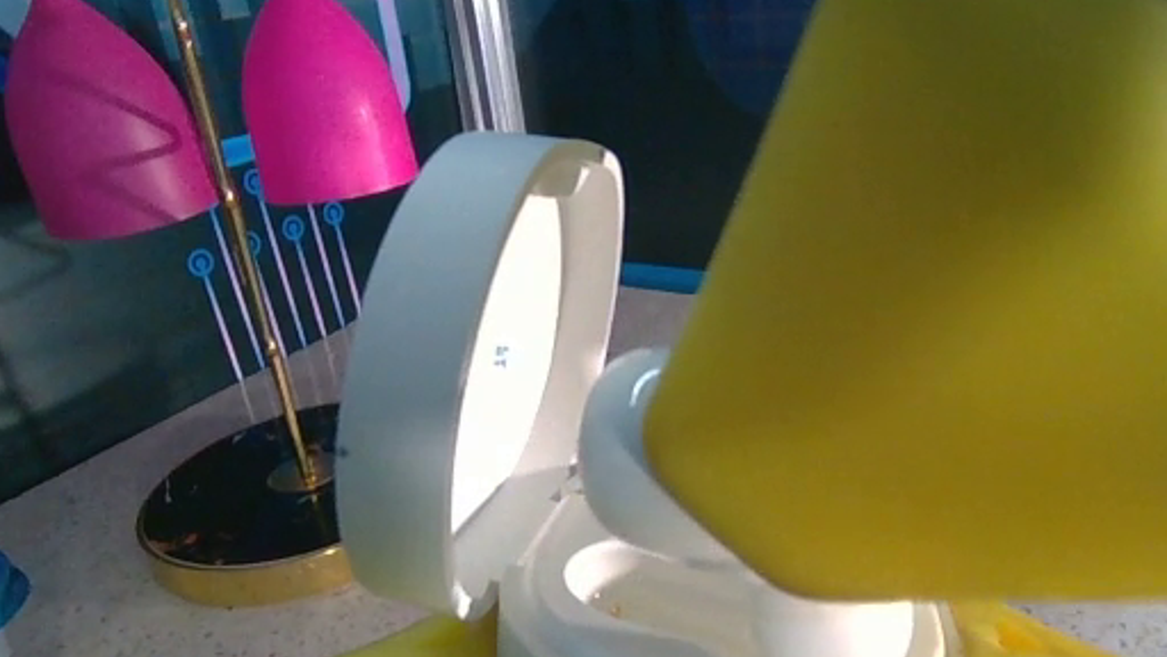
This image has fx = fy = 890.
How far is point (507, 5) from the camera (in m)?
0.74
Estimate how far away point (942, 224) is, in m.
0.04
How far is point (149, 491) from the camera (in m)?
0.48
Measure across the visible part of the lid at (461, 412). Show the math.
Physical size ≈ 3.6 cm
Endpoints: (412, 601), (533, 138)
Size in the image = √((533 - 412)² + (601 - 138)²) = 479 px
